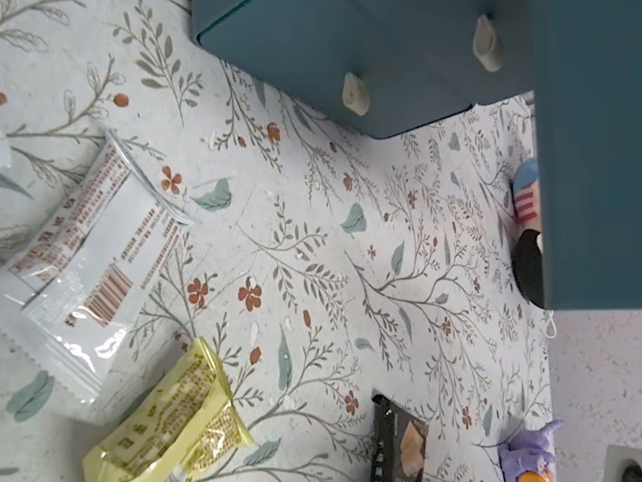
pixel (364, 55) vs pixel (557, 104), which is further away Pixel (364, 55)
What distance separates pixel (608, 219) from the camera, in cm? 15.1 centimetres
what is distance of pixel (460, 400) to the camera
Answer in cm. 45.5 centimetres
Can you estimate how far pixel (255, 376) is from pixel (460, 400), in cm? 25.8 centimetres
